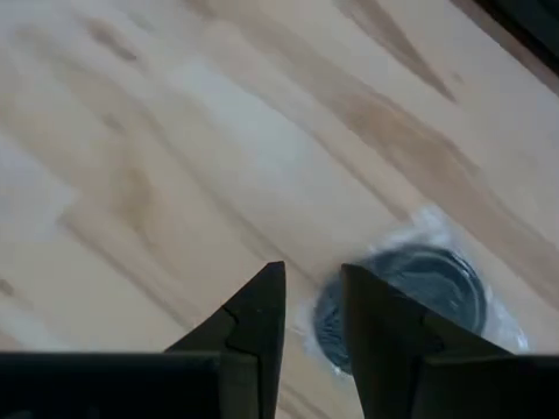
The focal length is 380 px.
Input: From the camera, how far is the spot at (416,62)?
Output: 8.2 inches.
Input: From the camera, how far is the spot at (136,170)?
Output: 8.6 inches.
Input: From the camera, how far is the spot at (381,265)?
Output: 8.4 inches.
